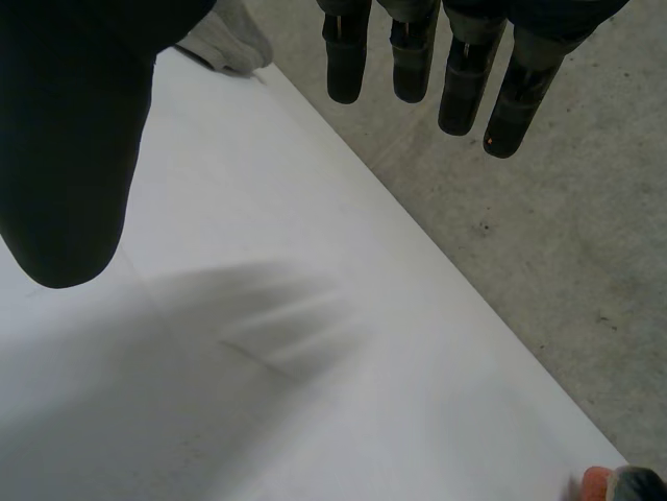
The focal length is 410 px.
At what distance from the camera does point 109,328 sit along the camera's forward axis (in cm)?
17.4

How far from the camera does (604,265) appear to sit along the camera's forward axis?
565 millimetres

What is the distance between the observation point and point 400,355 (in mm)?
326

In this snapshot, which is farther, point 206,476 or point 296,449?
point 296,449

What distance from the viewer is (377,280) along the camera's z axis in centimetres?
39.8

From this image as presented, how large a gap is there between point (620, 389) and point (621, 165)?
1.012 ft

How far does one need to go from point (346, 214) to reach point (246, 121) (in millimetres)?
152

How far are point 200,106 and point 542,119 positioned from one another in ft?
1.568

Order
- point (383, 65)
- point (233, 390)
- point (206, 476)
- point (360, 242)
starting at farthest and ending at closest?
point (383, 65), point (360, 242), point (233, 390), point (206, 476)

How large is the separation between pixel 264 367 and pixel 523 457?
0.265 m

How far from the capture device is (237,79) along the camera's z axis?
540 mm

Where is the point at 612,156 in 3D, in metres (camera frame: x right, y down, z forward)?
(0.385, -0.124, 0.554)

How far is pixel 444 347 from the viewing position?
0.396m

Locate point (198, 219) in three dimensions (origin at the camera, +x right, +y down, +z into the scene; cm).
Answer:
(-8.6, -1.8, 27.0)

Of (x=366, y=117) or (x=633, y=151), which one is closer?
(x=633, y=151)

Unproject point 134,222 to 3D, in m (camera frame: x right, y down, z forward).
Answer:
(-0.109, -0.014, 0.228)

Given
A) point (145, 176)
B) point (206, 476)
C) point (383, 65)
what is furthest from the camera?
point (383, 65)

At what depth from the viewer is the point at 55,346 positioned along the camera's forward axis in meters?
0.154

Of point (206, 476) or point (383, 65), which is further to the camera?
point (383, 65)

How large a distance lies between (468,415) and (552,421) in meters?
0.203

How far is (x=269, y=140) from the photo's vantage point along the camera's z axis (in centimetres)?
46.5

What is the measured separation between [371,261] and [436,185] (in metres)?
0.307

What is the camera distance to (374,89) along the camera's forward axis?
71.8cm
